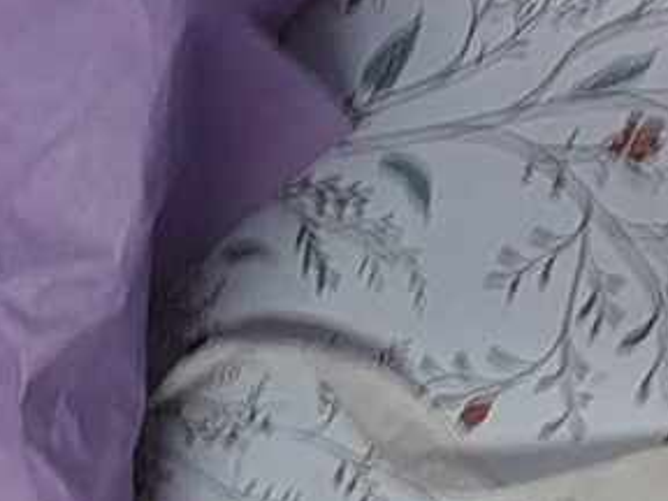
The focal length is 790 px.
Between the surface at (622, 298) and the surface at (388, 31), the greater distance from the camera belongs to the surface at (388, 31).
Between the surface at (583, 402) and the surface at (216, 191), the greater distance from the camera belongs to the surface at (216, 191).
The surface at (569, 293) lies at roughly 222 mm from the camera.
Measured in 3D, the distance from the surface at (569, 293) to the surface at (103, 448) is 152 mm.
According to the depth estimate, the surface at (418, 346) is 241 mm from the camera.
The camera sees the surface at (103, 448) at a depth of 243 mm.
